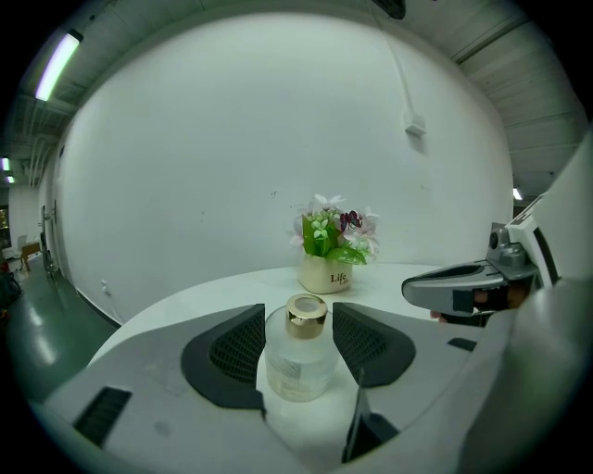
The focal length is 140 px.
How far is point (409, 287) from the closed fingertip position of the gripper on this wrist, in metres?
0.11

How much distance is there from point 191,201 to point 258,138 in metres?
0.30

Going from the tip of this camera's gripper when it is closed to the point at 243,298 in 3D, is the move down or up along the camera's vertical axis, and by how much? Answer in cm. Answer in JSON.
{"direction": "down", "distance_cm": 5.9}

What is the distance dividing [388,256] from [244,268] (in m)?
0.51

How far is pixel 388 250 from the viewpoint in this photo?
1.498 feet

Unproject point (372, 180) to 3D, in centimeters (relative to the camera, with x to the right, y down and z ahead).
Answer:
(24.0, -18.5, 41.3)

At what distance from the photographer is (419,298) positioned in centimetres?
11.3

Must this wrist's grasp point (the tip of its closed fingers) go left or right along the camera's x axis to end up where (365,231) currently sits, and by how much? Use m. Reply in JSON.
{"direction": "right", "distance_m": 0.109}

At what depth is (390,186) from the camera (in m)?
0.42

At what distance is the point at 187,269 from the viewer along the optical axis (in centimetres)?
42.3

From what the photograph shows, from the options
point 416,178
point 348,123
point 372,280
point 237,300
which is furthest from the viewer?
point 416,178

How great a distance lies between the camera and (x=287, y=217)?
0.42m

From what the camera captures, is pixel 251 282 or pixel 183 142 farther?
pixel 183 142

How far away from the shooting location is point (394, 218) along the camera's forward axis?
1.438ft

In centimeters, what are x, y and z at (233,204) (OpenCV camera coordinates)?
(-20.0, -10.1, 40.0)

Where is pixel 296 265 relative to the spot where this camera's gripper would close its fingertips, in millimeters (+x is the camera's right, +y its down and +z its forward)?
(-18, 37, 326)

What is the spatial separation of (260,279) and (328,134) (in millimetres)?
465

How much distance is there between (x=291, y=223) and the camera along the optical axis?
0.42 metres

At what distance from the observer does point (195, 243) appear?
41.0 centimetres

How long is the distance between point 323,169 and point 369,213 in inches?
8.83

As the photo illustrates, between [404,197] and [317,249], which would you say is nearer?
[317,249]

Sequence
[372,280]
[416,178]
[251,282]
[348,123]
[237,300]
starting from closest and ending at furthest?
1. [237,300]
2. [251,282]
3. [372,280]
4. [348,123]
5. [416,178]

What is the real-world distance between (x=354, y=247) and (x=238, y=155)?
1.369 feet

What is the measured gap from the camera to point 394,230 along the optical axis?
1.462ft

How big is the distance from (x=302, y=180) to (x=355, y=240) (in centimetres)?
26.5

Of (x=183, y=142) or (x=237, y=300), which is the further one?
(x=183, y=142)

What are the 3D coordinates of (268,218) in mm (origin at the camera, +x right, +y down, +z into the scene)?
(-94, -57, 414)
